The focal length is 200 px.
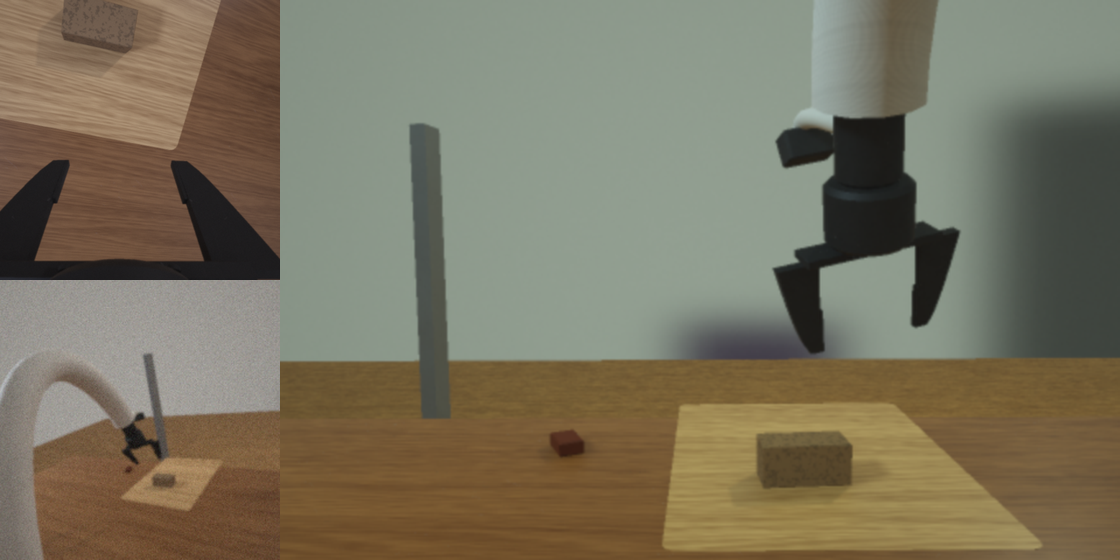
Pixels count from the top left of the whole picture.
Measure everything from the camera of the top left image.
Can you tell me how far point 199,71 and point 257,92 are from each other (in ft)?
0.35

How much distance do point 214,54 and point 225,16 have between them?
5.0 cm

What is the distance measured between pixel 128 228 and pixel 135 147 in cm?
13.6

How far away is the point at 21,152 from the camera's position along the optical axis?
24.3 centimetres

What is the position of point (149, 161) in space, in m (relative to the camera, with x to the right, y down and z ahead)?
(0.014, 0.032, 0.299)

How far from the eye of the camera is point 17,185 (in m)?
0.25

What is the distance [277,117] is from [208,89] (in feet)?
0.46

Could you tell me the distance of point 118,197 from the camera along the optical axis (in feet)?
0.98

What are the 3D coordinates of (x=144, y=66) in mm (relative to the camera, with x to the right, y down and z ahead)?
(5, -97, 263)

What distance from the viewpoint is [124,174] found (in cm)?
29.2

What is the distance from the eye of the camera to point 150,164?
11.85 inches

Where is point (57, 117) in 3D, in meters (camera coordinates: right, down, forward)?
(-0.107, -0.028, 0.246)

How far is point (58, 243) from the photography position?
0.947ft

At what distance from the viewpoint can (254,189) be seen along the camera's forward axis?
1.218 feet

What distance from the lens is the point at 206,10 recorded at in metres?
0.27

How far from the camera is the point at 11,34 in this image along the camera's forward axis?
21.1 cm
